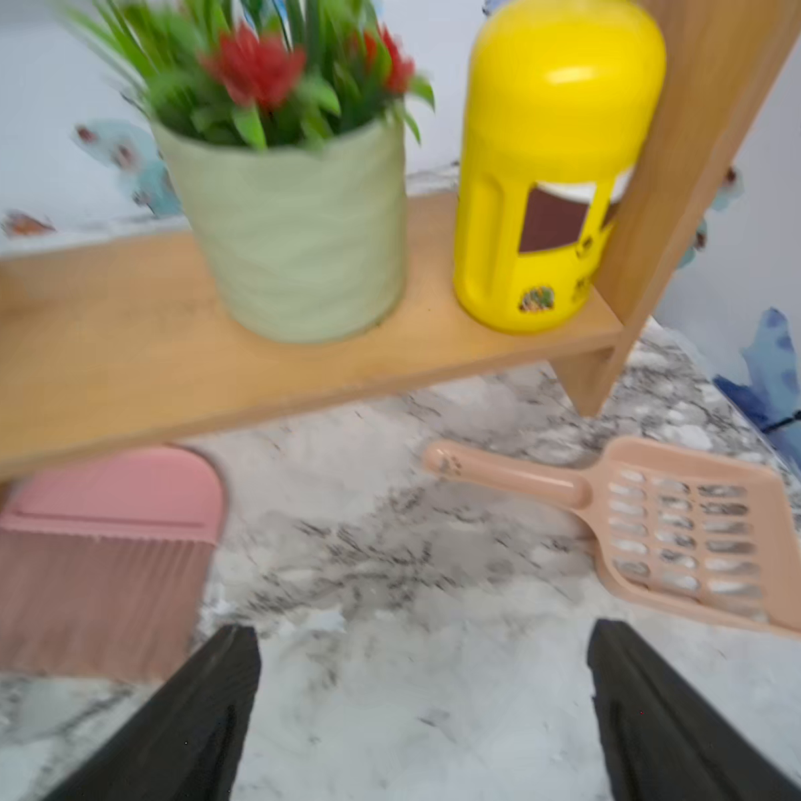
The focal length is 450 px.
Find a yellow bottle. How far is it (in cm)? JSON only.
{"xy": [569, 59], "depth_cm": 15.1}
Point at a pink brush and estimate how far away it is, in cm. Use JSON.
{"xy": [80, 596], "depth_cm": 21.7}
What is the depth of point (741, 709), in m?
0.199
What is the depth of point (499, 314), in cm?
22.3
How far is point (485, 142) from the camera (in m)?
0.176
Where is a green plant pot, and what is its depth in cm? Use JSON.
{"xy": [298, 218], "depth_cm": 17.3}
